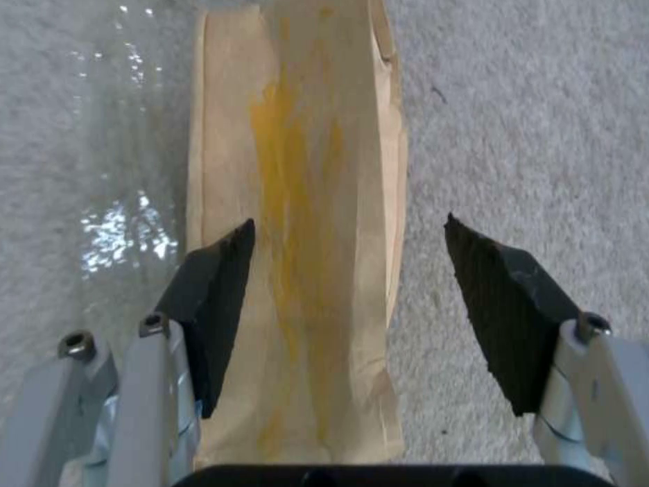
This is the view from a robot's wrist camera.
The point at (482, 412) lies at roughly twenty centimetres from the camera.
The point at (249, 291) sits thirteen centimetres from the camera.
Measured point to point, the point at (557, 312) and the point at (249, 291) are ten centimetres apart.
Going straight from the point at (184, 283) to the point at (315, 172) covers six centimetres.
